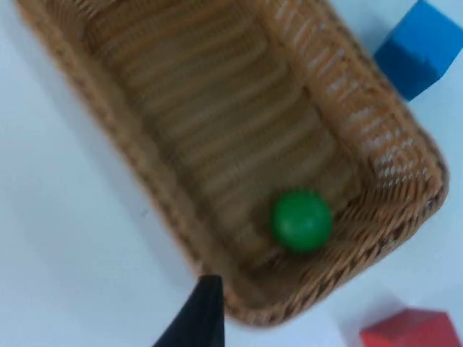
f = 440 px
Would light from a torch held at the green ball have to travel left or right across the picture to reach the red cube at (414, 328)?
right
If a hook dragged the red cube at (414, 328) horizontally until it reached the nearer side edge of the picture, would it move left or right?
right
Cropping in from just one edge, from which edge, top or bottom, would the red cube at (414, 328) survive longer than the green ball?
top
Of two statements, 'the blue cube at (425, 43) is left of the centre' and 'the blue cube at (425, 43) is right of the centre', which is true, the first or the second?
the second
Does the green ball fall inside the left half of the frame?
no
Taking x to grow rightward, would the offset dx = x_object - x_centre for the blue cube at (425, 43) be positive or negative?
positive
